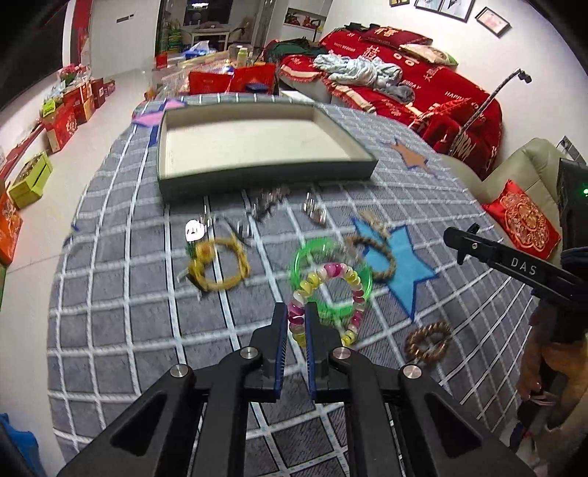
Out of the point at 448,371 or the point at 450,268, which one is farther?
the point at 450,268

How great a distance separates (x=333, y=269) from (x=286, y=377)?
3.44 inches

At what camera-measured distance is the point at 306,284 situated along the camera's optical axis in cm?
13.1

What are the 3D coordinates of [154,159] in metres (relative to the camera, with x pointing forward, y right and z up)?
(0.248, -0.195, 0.127)

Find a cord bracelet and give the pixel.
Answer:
[220, 268]

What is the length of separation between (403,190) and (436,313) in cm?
21.2

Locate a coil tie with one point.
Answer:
(428, 341)

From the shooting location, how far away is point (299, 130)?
1.196ft

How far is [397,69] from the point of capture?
129.2 cm

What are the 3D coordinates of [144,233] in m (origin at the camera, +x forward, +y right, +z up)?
(0.185, -0.148, 0.018)

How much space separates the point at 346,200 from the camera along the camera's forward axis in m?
0.278

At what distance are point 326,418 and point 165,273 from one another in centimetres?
17.4

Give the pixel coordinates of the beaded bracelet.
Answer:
(328,298)

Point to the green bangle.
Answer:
(330, 279)

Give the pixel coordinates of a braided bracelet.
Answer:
(378,253)

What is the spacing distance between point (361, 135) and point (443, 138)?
0.712 m

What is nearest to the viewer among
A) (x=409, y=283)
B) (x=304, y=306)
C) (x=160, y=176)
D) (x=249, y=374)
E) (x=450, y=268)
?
(x=249, y=374)

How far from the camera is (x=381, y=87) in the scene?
49.93 inches

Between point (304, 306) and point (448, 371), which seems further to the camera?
point (448, 371)

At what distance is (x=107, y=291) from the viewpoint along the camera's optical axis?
0.144m

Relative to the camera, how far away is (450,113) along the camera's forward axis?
0.833 m

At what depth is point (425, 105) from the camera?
4.065 ft

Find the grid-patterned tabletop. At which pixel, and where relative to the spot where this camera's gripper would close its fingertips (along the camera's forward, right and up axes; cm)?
(121, 293), offset (1.7, -14.8, -0.1)
